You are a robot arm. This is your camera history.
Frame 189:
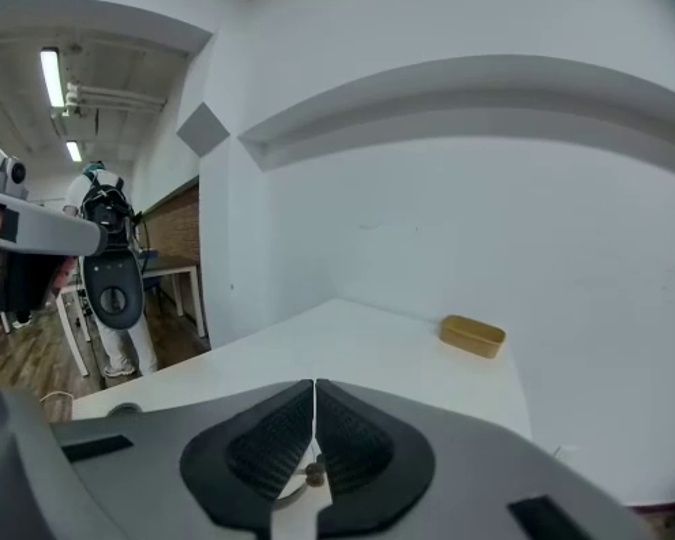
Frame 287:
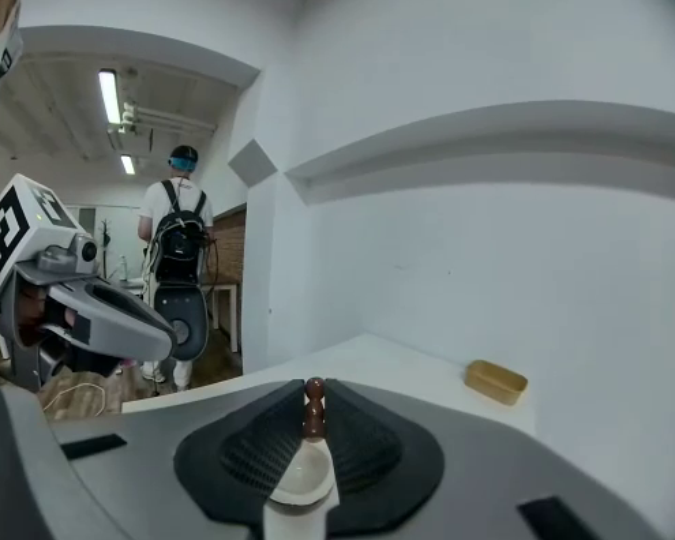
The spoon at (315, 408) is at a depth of 9.7 centimetres.
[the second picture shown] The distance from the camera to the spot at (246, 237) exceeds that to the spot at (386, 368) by 71.5 centimetres.
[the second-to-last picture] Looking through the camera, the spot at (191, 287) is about 165.5 centimetres away.
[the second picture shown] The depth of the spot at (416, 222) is 72.0 centimetres.
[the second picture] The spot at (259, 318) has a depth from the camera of 112.4 centimetres.
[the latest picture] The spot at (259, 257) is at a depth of 113.2 centimetres.
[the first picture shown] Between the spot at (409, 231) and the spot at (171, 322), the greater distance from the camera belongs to the spot at (171, 322).
